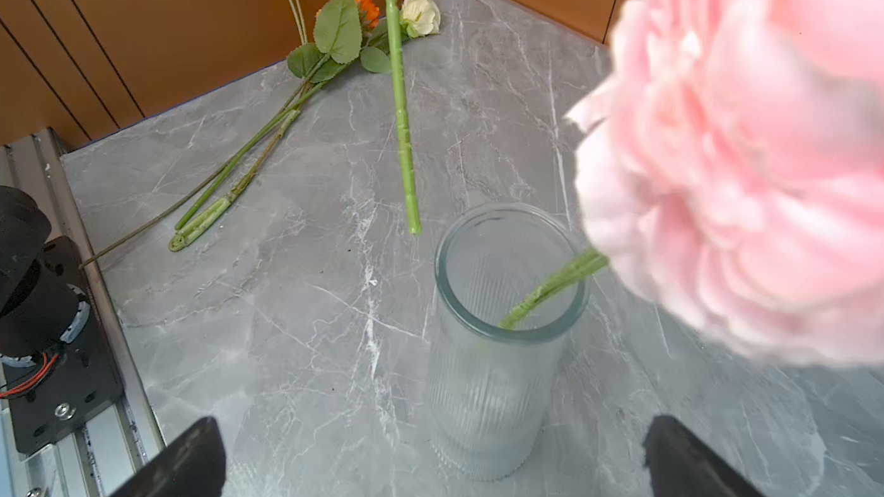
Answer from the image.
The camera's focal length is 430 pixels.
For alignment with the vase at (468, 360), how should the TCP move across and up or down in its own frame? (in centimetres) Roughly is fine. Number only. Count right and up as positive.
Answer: [2, -6]
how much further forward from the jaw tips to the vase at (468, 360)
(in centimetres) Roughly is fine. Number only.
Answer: 8
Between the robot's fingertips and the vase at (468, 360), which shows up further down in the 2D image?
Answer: the robot's fingertips
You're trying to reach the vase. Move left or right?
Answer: right
